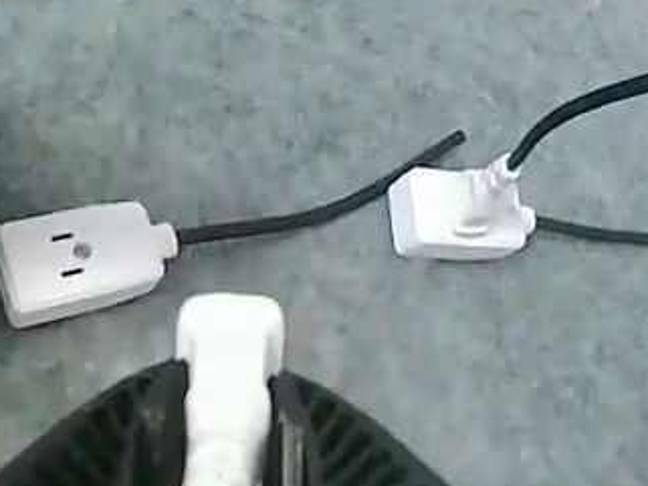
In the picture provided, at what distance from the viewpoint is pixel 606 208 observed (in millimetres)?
395

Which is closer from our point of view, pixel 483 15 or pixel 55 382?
pixel 55 382

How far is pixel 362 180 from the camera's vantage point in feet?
1.162

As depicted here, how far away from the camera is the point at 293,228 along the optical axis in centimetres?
33.2

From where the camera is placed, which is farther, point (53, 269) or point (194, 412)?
point (53, 269)

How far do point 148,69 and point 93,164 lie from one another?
1.82 inches

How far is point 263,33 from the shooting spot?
36.4 centimetres

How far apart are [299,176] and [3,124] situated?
10.8 centimetres

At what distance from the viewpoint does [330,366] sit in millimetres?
318

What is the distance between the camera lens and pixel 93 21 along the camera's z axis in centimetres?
33.7

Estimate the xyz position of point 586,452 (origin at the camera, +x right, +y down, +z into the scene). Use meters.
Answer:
(0.098, 0.078, 0.343)

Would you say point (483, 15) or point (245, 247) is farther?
point (483, 15)

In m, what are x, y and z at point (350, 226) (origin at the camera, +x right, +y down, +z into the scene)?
(0.010, -0.006, 0.343)

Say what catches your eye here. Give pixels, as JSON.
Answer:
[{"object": "white plug", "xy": [229, 351]}]

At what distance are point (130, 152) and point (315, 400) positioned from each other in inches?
8.46

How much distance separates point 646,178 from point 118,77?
235 millimetres

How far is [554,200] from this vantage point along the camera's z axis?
15.19 inches

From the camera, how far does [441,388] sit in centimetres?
33.1
